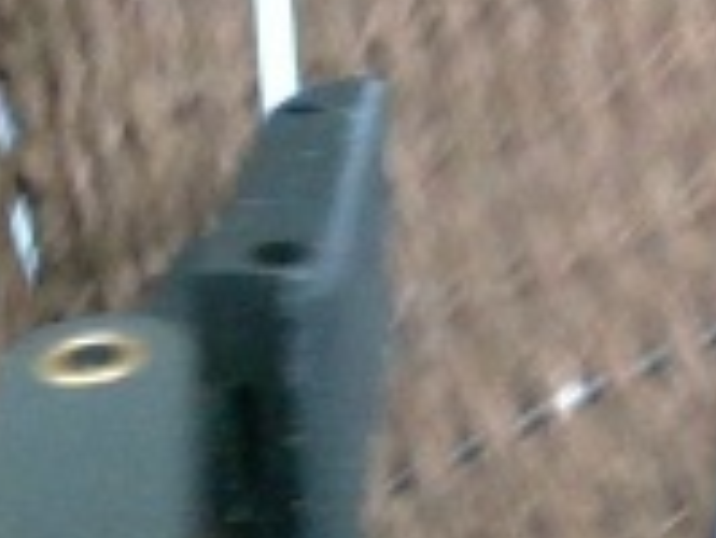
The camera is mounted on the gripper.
### Need the closer of the spot at (535, 406) and the spot at (174, 40) to the camera.
the spot at (535, 406)

### Camera-to-spot at (573, 13) range?
8.2 inches

### Answer this for the image: the spot at (395, 336) closer to the camera than the spot at (277, 341)? Reply YES or NO.
NO

